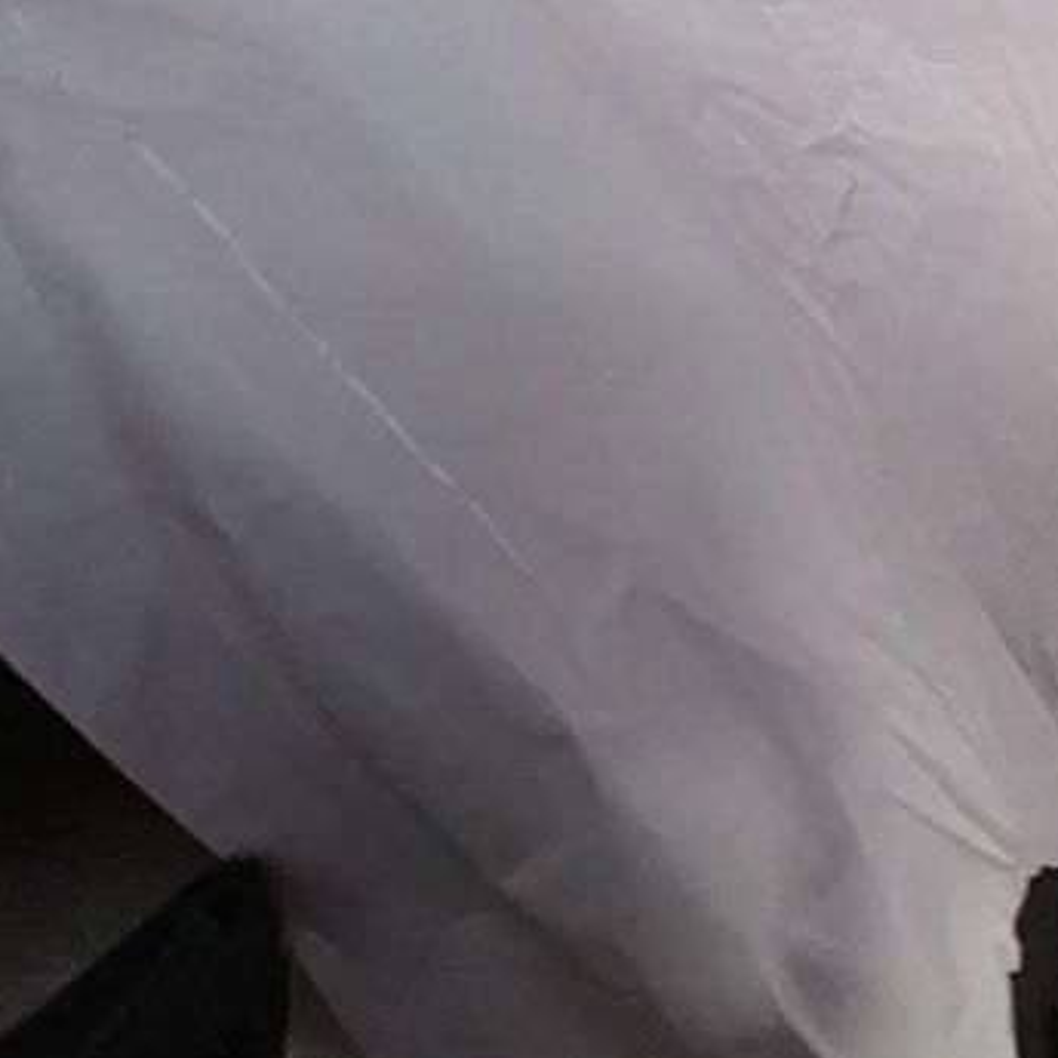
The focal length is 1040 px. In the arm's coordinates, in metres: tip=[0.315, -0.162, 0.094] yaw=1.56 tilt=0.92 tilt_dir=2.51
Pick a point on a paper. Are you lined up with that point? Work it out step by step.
Paper: at (472, 219)
Where the gripper would land if lowered straight down: (397, 850)
Offset right in the picture ≈ 0.010 m
Offset up in the picture ≈ 0.104 m
Picture right, in the arm's axes = (cos(yaw), sin(yaw)) = (cos(1.56), sin(1.56)) = (0.011, 1.000)
Picture up, in the arm's axes = (-sin(yaw), cos(yaw)) = (-1.000, 0.011)
Move = offset right · picture right + offset up · picture up = 0.010 · (0.011, 1.000) + 0.104 · (-1.000, 0.011) = (-0.104, 0.011) m
Goal = tip + move = (0.315, -0.162) + (-0.104, 0.011) = (0.211, -0.151) m
Length of the move = √((-0.104)² + 0.011²) = 0.105 m
Lined up (within 0.02 m)? 0.105 ≥ 0.02, so no
